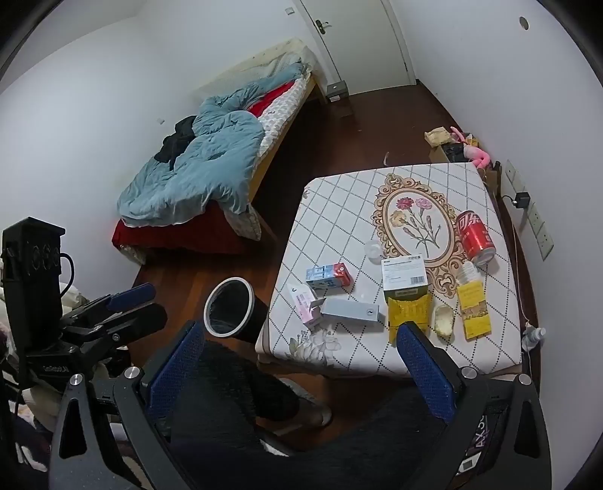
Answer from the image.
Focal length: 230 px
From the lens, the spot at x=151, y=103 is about one hundred seventy-seven centimetres away.
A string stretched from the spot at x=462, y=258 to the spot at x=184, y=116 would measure three hundred seven centimetres.
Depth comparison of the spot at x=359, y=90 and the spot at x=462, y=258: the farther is the spot at x=359, y=90.
